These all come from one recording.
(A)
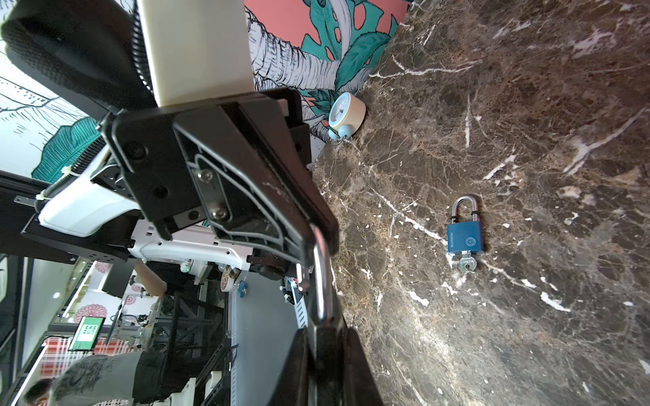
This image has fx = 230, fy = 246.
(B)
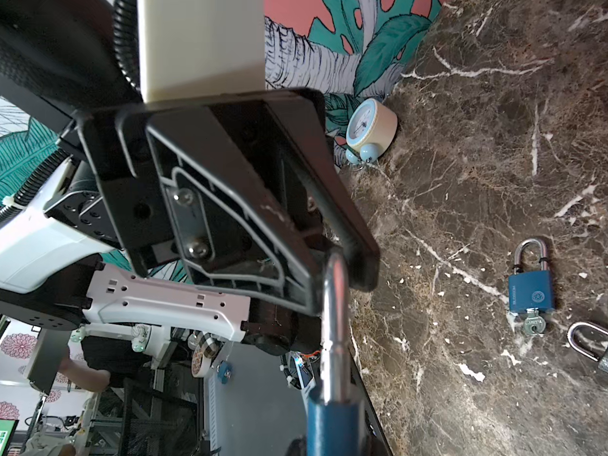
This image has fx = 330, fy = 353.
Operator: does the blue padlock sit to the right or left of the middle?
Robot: Right.
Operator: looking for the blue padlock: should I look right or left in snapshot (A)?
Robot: Right.
